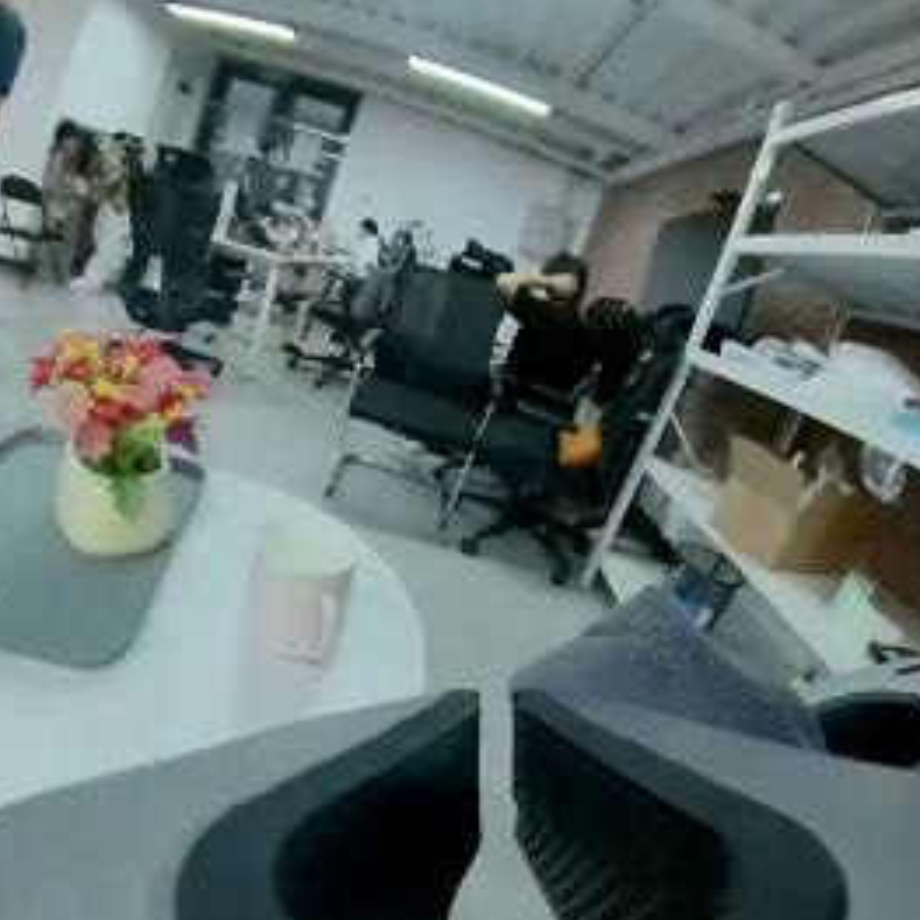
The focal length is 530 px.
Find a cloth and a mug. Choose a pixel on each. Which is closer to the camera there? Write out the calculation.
Cloth: pixel (641, 655), depth: about 13.4 cm
Mug: pixel (299, 582), depth: about 35.6 cm
Compare the depths: 13.4 < 35.6
Closer to the camera: cloth
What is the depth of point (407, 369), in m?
2.132
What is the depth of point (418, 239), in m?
3.175
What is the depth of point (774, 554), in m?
1.104
